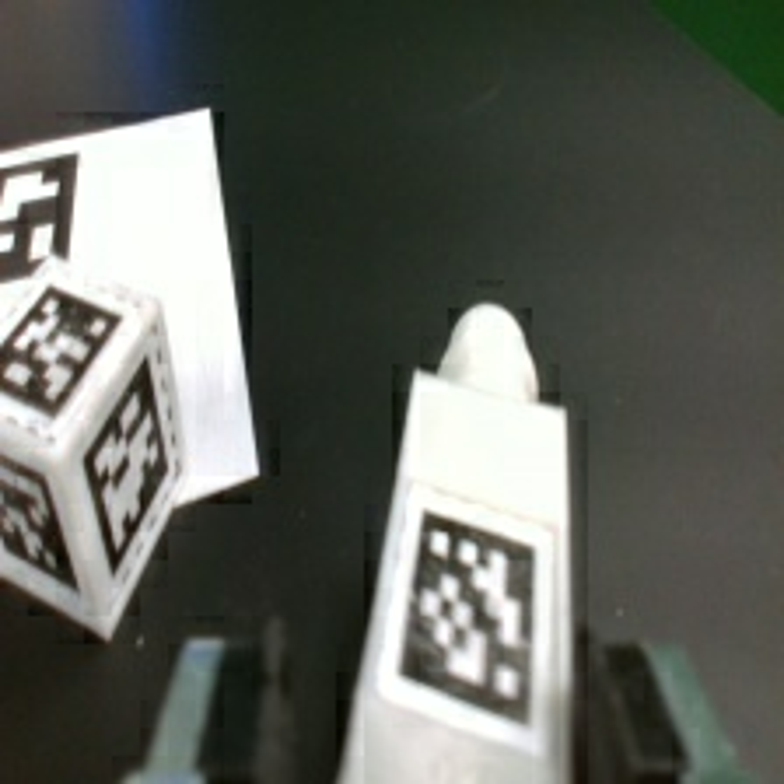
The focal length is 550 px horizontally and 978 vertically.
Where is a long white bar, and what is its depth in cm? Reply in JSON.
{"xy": [477, 526], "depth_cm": 9.7}
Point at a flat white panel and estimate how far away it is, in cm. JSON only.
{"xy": [159, 211], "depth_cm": 19.9}
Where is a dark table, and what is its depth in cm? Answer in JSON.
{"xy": [666, 211], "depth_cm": 20.8}
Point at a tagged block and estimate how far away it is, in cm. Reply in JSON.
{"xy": [89, 439], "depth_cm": 10.8}
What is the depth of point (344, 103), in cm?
24.5
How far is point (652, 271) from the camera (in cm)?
19.0
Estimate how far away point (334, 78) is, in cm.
25.7
